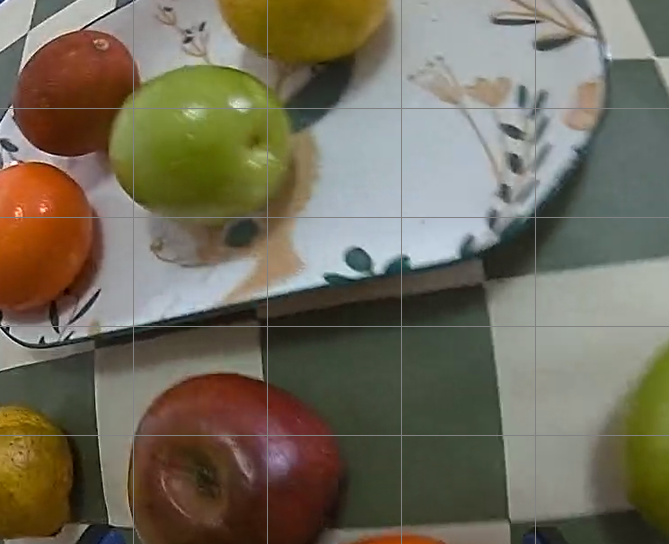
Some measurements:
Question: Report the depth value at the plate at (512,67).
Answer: 7.0 inches.

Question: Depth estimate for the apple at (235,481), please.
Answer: 5.1 inches.

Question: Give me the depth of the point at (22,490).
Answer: 6.8 inches.

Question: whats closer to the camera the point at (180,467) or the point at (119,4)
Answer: The point at (180,467).

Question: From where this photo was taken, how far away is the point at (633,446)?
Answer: 4.8 inches.

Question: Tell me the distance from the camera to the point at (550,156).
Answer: 6.0 inches.

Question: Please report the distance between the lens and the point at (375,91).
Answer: 7.7 inches.

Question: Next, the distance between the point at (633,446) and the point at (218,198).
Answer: 5.4 inches.

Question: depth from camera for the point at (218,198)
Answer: 6.6 inches.

